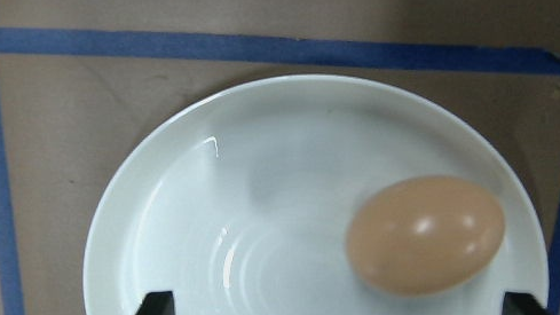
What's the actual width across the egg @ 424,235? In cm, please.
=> 6.3 centimetres
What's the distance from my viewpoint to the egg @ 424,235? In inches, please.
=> 8.3 inches
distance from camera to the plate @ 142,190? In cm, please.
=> 21.4 centimetres
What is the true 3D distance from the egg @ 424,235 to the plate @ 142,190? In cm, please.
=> 11.4 centimetres
